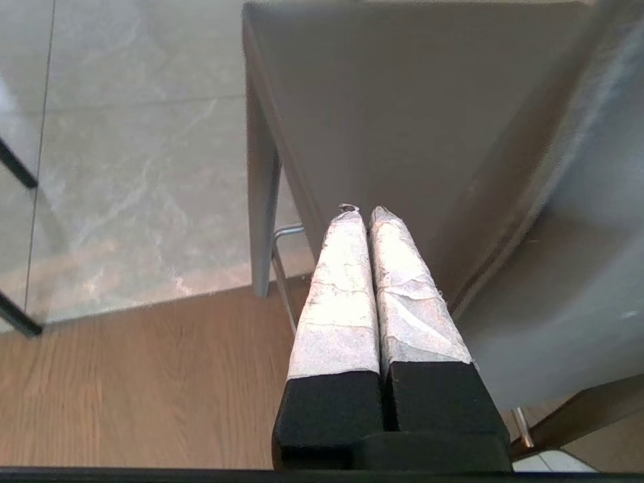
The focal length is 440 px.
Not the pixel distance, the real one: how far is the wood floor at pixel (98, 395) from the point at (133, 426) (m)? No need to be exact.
0.08 metres.

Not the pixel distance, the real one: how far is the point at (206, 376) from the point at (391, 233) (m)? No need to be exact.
0.74 metres.

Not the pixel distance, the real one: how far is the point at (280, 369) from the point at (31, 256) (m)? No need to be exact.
0.55 metres.

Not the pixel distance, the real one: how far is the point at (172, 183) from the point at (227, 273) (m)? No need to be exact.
0.28 metres.

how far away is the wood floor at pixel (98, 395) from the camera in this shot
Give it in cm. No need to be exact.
74 centimetres.

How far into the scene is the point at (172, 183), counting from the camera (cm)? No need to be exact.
103 centimetres.

